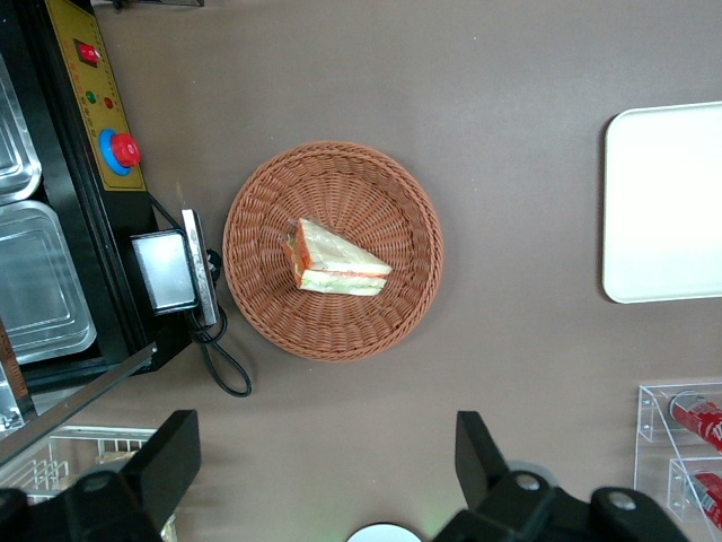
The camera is 625 millimeters above the tabletop.
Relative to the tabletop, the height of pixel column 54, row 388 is 125 millimeters.
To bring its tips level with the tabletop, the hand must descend 475 millimeters.
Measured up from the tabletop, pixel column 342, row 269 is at 102 millimeters.
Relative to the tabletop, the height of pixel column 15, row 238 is 104 millimeters.
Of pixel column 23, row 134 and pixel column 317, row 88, pixel column 317, row 88 is lower.
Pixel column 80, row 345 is 120 millimeters above the tabletop.
